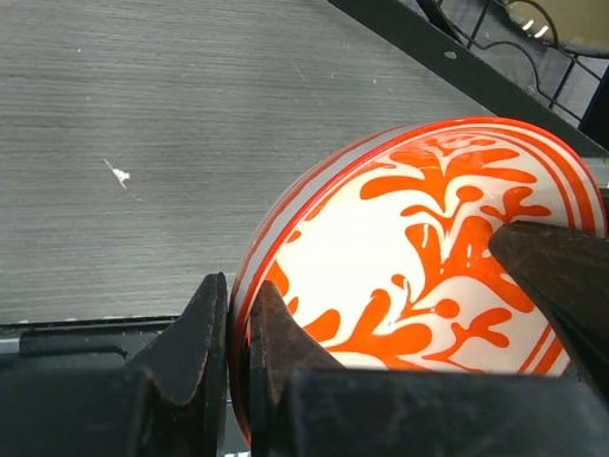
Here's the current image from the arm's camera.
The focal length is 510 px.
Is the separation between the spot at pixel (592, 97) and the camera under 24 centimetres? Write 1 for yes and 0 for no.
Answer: 0
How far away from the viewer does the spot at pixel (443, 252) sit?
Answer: approx. 18.3 centimetres
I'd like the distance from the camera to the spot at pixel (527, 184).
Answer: approx. 15.7 centimetres
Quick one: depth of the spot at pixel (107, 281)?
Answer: approx. 33.9 centimetres
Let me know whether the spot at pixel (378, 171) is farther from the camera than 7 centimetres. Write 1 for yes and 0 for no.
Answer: 1
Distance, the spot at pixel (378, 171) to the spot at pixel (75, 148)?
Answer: approx. 23.5 centimetres
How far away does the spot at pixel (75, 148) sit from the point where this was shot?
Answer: approx. 31.9 centimetres
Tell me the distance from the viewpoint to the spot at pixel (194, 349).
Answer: approx. 8.9 centimetres
